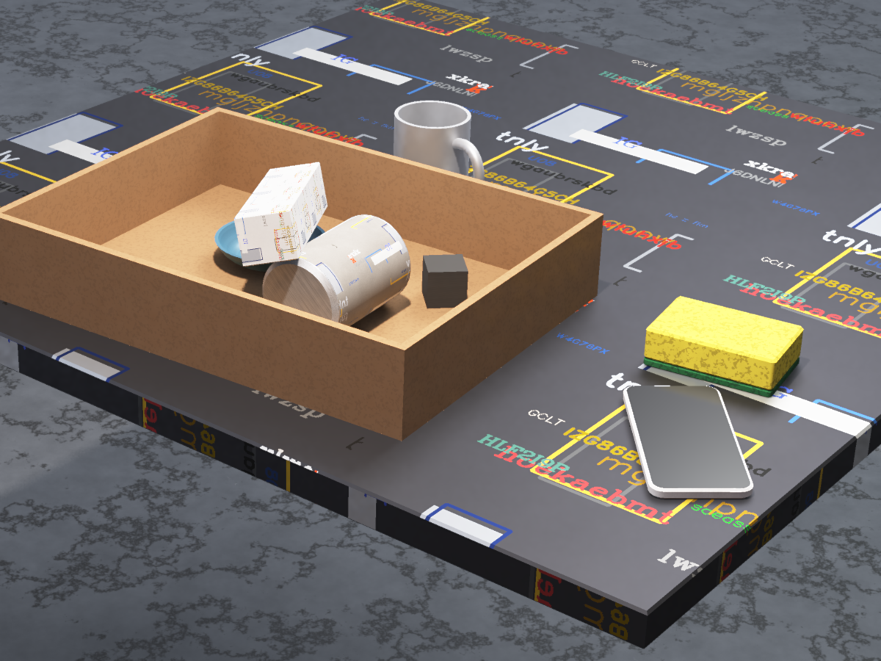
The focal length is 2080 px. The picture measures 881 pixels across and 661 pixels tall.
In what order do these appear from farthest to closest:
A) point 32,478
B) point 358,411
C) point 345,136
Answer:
point 32,478 → point 345,136 → point 358,411

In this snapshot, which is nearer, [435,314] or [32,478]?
[435,314]

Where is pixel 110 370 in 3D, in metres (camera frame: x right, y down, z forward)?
(-0.254, 0.031, 1.602)

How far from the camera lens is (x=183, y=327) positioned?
5.249 feet

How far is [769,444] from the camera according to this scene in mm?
1536

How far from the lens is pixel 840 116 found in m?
2.148

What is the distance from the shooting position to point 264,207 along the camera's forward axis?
5.317 ft

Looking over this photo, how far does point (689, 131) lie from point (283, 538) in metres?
0.908

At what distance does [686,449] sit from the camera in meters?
1.509

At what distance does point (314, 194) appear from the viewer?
1.718 m

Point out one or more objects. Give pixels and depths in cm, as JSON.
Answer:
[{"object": "block", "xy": [444, 280], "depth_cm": 170.1}, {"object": "box", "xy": [281, 214], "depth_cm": 159.7}]

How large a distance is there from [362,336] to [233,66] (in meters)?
0.783

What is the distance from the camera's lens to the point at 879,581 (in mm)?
2684

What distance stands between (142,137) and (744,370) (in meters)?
0.711

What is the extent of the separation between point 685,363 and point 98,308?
46.4cm

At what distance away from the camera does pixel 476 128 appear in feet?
6.831

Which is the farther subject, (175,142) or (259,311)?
(175,142)

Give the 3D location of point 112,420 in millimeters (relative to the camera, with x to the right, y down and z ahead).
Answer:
(-470, 129, 2983)
